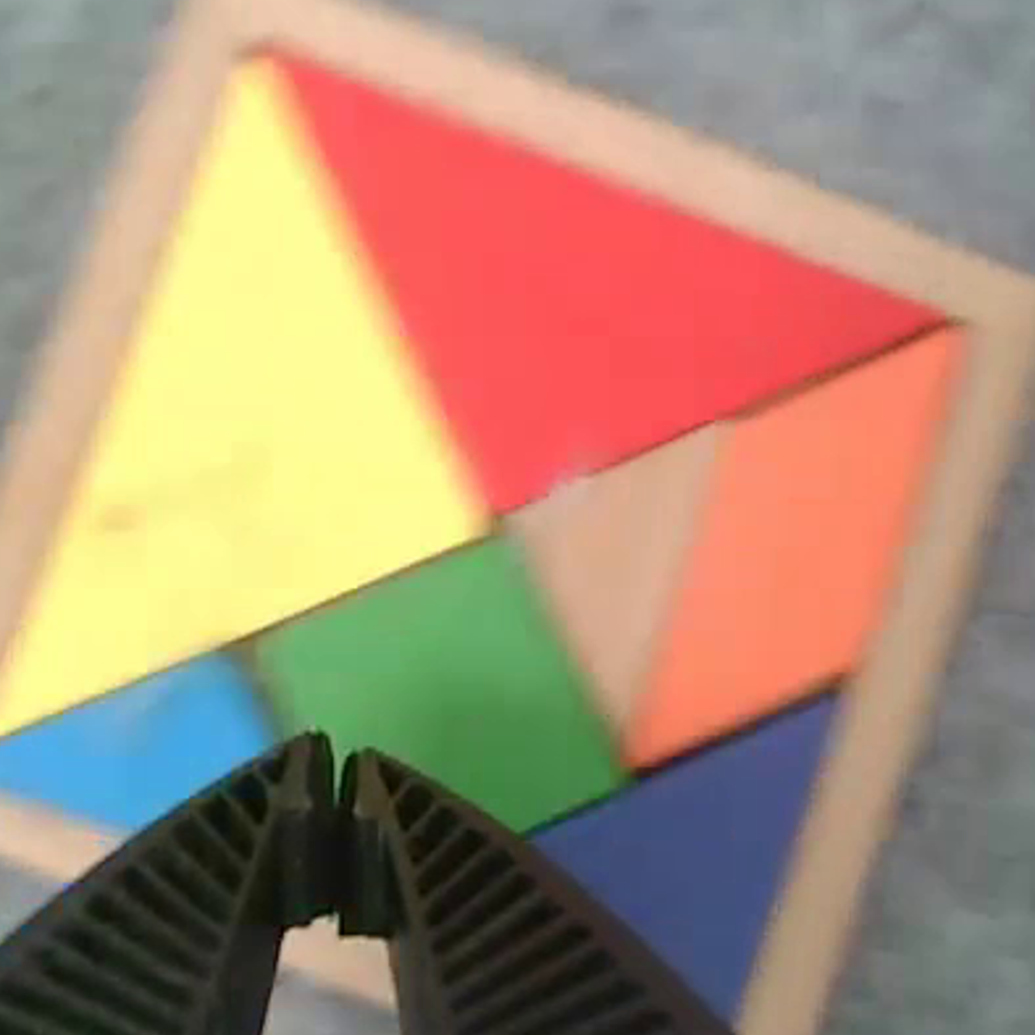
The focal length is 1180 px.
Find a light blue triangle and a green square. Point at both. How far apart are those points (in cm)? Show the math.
Light blue triangle: at (124, 744), depth ≈ 15.2 cm
Green square: at (442, 681), depth ≈ 15.4 cm
Gap in the image plane ≈ 4.2 cm
Depth gap = 15.4 − 15.2 = 0.2 cm
Straight-line distance = √(gap in the image plane² + depth gap²) = √(4.2² + 0.2²) = 4.2 cm
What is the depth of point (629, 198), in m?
0.162
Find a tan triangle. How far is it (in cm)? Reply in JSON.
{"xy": [621, 573], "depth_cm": 15.9}
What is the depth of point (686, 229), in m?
0.162
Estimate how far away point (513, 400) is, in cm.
15.9
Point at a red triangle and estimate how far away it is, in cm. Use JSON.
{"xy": [568, 290], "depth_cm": 16.0}
